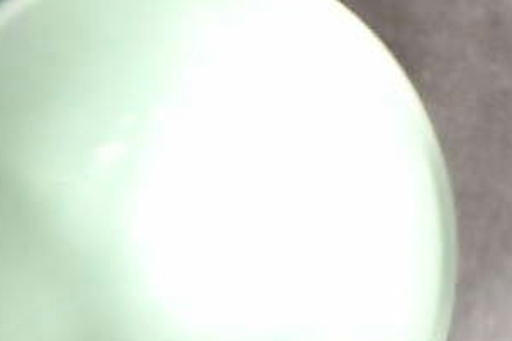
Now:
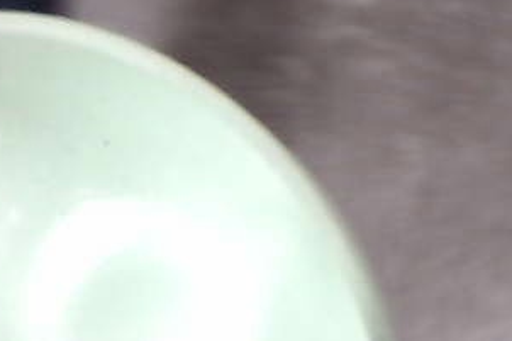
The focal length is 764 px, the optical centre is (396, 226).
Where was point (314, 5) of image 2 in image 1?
out of view
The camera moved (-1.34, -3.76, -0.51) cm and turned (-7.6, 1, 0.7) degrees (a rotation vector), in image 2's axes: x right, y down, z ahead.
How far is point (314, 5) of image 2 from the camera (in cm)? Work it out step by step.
Match in image 1: out of view, so can't triangulate
Depth by eye ~ 21.8 cm
